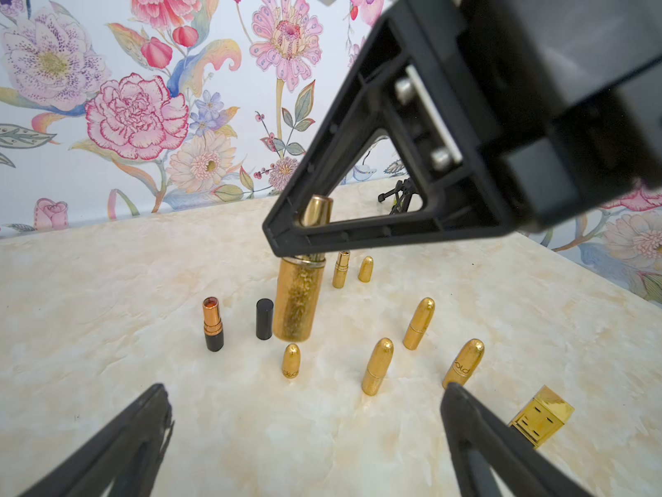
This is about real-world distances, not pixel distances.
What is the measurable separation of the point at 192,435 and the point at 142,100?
1.564 feet

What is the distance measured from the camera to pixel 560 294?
512 mm

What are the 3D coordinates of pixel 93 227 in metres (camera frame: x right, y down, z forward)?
(-0.407, -0.033, 0.440)

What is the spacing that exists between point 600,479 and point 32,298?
64.0 cm

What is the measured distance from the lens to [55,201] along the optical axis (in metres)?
0.437

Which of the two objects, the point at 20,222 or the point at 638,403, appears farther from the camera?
the point at 20,222

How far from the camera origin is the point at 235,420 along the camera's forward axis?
0.262 metres

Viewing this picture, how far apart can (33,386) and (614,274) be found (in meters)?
0.941

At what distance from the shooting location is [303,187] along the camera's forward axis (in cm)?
10.2

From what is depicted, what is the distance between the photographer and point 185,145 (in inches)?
20.04

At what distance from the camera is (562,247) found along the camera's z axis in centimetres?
68.7

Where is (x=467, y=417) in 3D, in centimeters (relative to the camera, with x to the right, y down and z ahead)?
(3.9, 4.7, 8.7)

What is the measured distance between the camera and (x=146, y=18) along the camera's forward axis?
0.391 m

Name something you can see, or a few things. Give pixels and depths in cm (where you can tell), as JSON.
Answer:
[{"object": "uncapped black-and-copper lipstick", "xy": [213, 325], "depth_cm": 28.9}, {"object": "tall glittery gold cylinder", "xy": [296, 302]}, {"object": "black cylindrical cap", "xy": [264, 318]}, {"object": "shiny gold lipstick tube", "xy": [317, 210], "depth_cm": 10.7}]

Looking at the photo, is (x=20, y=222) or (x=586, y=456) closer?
(x=586, y=456)

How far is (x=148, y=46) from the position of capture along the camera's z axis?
40.7 cm

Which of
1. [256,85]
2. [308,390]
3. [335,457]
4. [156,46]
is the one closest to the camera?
[335,457]

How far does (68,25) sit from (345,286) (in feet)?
1.719
